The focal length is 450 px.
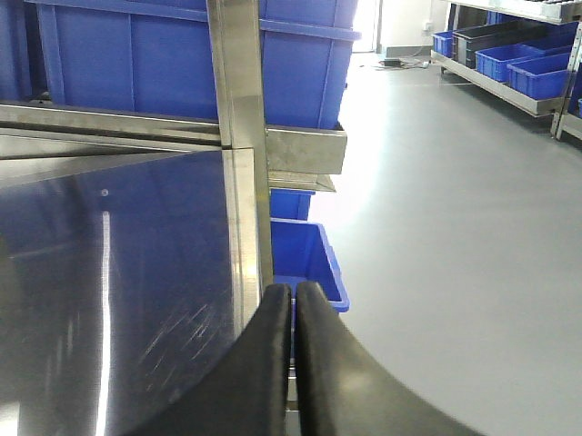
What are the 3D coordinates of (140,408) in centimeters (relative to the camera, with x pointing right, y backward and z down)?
(-8.7, -26.4, 12.0)

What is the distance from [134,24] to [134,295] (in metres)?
0.44

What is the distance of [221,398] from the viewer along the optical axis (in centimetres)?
6.7

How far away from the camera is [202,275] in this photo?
0.38m

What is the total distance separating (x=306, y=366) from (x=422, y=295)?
154.6 centimetres

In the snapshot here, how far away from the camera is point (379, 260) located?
1.71 metres

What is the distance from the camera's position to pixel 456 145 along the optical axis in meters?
2.63

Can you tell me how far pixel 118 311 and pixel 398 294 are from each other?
132.7 centimetres

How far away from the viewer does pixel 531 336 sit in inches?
54.29

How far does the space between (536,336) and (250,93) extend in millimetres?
1241

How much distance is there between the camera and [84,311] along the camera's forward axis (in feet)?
1.12

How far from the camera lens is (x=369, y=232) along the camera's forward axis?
1867mm

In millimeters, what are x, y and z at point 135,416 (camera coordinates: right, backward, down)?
(-88, -259, 122)

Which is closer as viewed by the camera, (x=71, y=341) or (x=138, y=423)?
(x=138, y=423)

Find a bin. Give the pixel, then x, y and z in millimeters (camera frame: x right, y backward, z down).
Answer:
(309, 259), at (46, -1083, 136)

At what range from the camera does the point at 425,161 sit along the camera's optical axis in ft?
8.05

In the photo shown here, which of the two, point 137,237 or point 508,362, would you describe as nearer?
point 137,237

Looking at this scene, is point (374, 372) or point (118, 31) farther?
point (118, 31)
